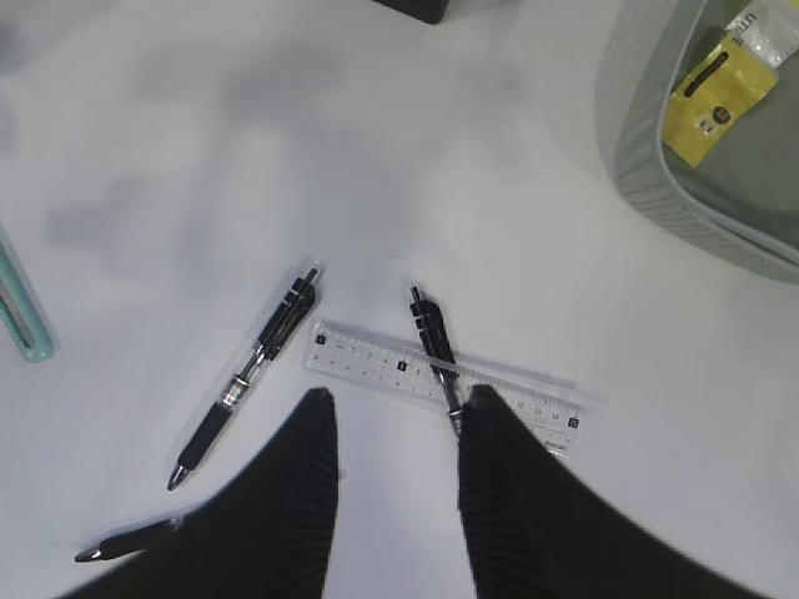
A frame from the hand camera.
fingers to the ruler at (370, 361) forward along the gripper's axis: 20.4 cm
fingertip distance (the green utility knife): 31.3 cm
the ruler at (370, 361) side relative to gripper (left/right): left
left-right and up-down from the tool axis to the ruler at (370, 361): left 1.2 cm, down 12.0 cm
